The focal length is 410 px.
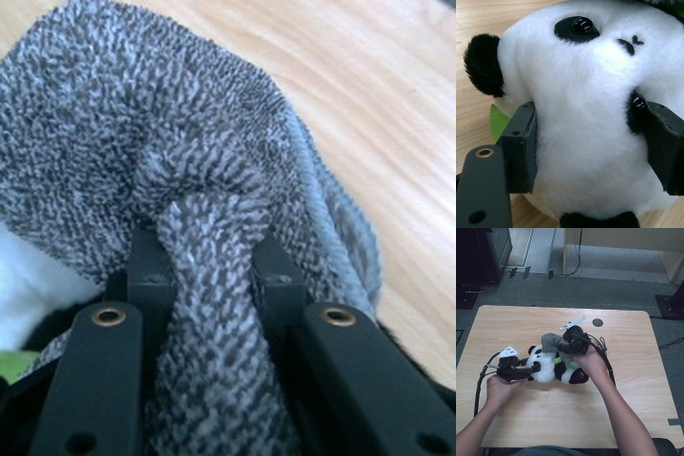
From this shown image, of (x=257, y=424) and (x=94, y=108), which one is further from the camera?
(x=94, y=108)

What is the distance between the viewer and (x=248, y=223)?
90 millimetres

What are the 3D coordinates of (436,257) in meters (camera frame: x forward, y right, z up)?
(0.244, 0.112, -0.016)

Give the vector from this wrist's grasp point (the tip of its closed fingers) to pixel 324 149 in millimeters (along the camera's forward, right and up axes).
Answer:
(153, 66, 55)

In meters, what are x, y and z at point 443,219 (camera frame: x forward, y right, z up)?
(0.254, 0.120, 0.005)

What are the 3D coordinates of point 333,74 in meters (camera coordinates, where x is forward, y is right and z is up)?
(0.290, 0.069, 0.103)

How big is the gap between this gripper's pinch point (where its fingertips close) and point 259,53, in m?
0.221

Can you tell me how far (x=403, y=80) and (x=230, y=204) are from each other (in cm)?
25.2

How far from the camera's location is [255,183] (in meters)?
0.092

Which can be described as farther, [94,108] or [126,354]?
[94,108]

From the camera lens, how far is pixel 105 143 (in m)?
0.093

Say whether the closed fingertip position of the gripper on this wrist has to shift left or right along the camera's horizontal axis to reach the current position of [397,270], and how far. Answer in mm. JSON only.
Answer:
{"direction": "right", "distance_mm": 99}

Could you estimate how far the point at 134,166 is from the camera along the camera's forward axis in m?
0.094

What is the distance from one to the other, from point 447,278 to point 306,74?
152mm

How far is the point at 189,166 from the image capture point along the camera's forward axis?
8.8 centimetres

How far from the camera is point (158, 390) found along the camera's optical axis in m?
0.072

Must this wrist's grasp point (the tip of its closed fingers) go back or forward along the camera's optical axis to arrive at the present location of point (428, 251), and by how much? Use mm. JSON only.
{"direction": "forward", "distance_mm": 133}

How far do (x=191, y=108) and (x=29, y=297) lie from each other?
71 mm

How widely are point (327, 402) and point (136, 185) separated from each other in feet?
0.188

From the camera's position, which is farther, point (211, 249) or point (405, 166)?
point (405, 166)

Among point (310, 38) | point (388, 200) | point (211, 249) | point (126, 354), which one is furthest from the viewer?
point (310, 38)

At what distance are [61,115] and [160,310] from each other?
5.2 centimetres

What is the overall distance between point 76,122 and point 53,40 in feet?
0.066

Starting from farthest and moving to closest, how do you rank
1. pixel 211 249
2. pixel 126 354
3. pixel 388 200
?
pixel 388 200, pixel 211 249, pixel 126 354

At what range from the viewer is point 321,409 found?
6.7 centimetres

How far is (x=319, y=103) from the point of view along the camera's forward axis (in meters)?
0.279

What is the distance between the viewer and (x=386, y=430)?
0.168 feet
